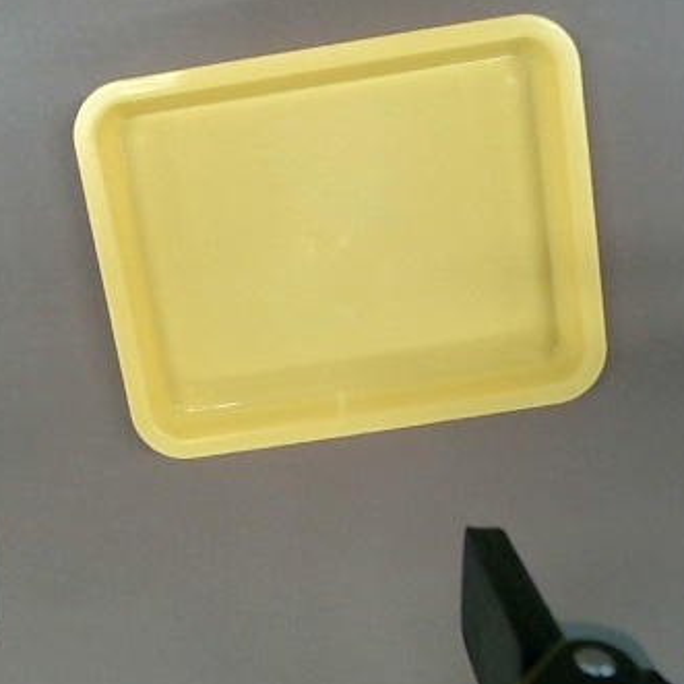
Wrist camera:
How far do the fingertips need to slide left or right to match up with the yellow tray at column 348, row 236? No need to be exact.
6 cm to the right.
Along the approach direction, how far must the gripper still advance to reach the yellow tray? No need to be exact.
40 cm.
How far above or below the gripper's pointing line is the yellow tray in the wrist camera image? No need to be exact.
3 cm up.
